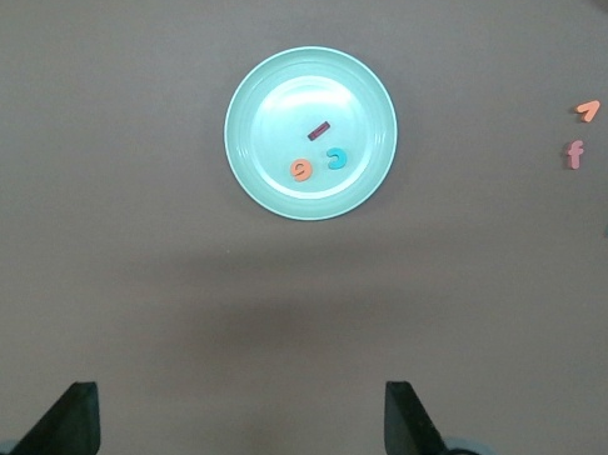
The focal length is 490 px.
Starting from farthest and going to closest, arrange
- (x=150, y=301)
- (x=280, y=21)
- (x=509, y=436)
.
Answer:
1. (x=509, y=436)
2. (x=150, y=301)
3. (x=280, y=21)

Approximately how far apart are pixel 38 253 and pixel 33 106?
0.18m

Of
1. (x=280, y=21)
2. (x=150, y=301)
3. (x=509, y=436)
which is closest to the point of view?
(x=280, y=21)

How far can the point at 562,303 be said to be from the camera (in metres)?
0.62

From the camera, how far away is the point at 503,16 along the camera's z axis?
0.56 m

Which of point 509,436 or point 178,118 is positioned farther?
point 509,436

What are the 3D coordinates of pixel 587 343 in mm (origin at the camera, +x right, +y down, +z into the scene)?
(356, 145, 635)

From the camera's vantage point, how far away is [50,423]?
0.12m

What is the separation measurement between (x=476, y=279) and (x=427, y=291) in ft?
0.20

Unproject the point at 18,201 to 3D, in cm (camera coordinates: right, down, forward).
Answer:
(-35.7, -3.2, 58.0)

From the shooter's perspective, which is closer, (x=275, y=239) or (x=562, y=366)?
(x=275, y=239)

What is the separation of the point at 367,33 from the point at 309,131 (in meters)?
0.13

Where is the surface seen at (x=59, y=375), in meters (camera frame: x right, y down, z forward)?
(-0.321, 0.195, 0.622)

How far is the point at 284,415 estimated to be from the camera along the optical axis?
2.100 feet

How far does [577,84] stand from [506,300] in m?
0.27

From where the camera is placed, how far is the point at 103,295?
60.5 cm

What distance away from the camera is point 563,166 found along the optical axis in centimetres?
59.5

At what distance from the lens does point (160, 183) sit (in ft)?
1.91

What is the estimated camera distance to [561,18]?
56.4cm

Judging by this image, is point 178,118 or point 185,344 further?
point 185,344

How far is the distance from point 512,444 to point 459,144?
1.305 ft

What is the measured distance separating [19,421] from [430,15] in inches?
28.92

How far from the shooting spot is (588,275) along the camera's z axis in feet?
2.03
